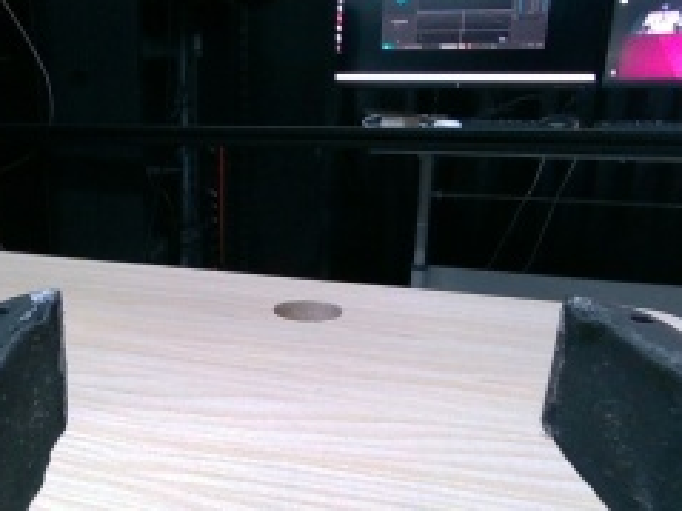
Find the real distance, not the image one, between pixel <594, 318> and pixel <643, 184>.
1795 millimeters

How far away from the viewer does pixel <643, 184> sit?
1729 millimeters

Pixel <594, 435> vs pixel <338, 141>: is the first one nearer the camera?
yep

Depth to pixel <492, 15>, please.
1161 millimeters

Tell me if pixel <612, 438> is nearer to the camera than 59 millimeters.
nope

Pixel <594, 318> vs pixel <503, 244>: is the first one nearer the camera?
yep

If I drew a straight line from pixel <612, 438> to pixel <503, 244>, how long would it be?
1745 millimeters

